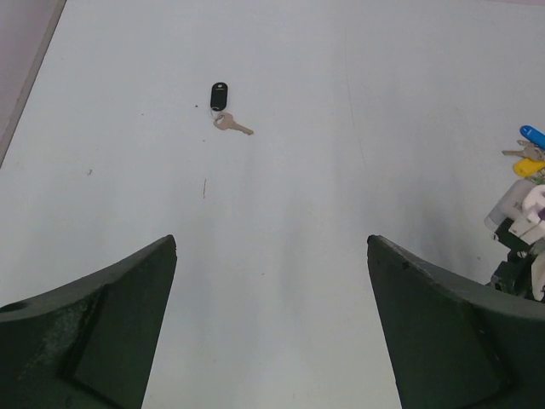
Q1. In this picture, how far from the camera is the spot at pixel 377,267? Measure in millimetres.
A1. Roughly 140mm from the viewpoint.

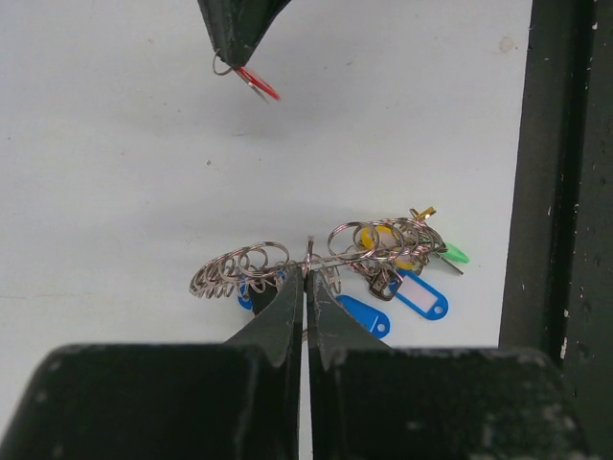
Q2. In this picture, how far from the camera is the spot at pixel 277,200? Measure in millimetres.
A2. Roughly 313mm from the viewpoint.

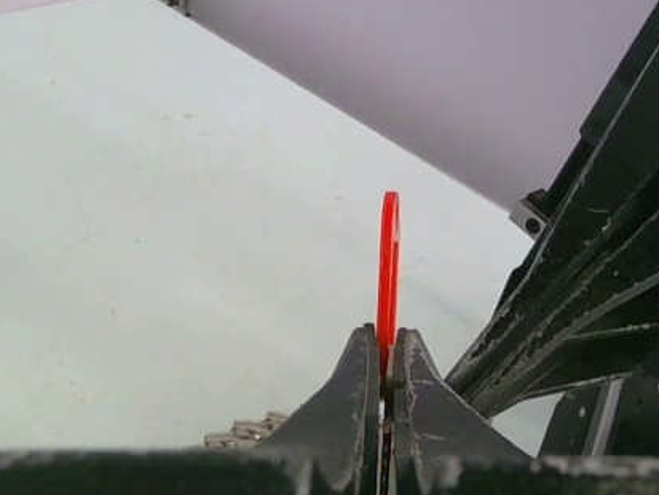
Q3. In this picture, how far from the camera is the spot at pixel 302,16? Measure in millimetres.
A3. Roughly 853mm from the viewpoint.

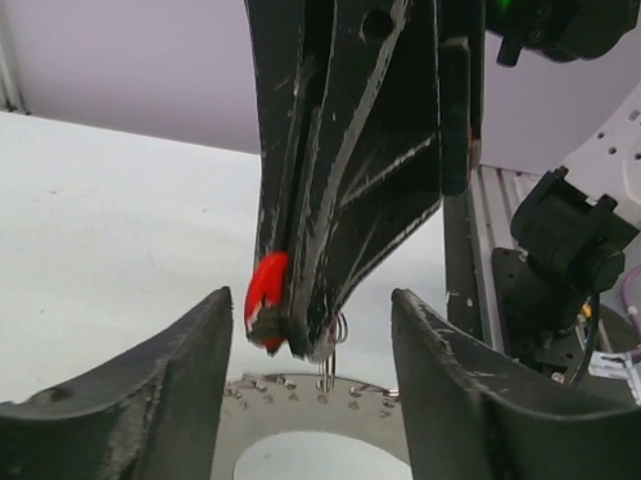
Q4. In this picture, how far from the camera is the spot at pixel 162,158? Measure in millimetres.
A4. Roughly 678mm from the viewpoint.

